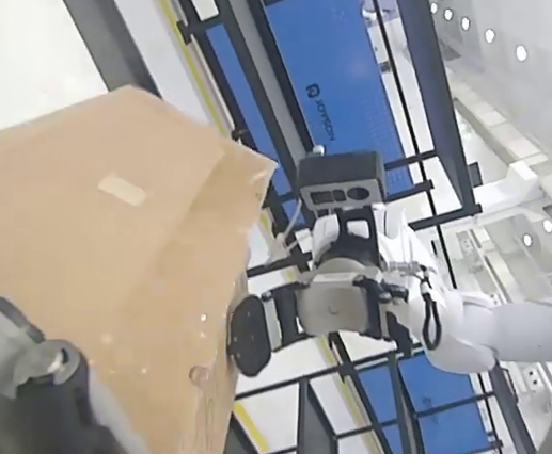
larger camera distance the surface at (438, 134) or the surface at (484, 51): The surface at (484, 51)
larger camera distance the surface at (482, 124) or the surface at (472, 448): The surface at (482, 124)
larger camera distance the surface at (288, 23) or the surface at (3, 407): The surface at (288, 23)
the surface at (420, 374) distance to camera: 11.3 feet
